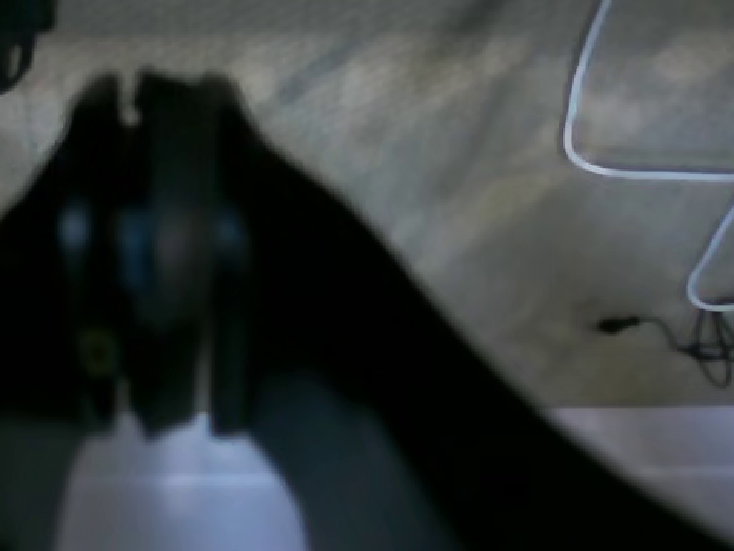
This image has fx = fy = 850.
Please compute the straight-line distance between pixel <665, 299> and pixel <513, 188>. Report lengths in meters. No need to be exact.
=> Straight line: 0.30 meters.
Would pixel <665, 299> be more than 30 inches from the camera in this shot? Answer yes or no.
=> Yes.
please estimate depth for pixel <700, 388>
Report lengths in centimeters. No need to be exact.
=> Its depth is about 125 centimeters.
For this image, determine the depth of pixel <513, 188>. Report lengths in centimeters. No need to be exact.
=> Around 86 centimeters.
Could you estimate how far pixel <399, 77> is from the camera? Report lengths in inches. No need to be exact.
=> Approximately 29 inches.
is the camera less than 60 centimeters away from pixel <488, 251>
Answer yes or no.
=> No.
